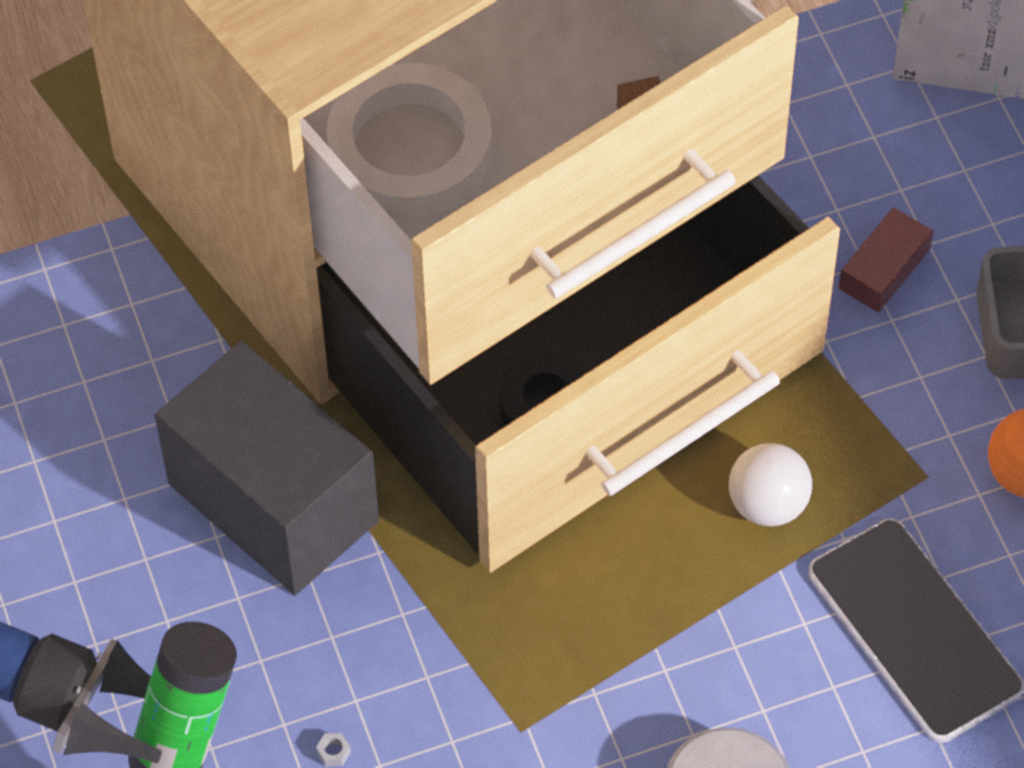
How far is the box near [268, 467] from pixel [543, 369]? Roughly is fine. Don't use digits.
twenty-three centimetres
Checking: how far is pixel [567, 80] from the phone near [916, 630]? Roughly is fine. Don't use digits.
forty-four centimetres
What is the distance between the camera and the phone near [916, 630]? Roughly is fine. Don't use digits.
two hundred twenty-eight centimetres
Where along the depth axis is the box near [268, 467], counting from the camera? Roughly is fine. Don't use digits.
two hundred twenty-four centimetres
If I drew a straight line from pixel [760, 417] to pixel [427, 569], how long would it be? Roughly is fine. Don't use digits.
twenty-six centimetres
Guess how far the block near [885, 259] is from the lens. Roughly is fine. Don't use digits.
two hundred forty-one centimetres
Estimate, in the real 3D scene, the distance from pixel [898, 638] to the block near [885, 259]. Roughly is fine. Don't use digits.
twenty-nine centimetres
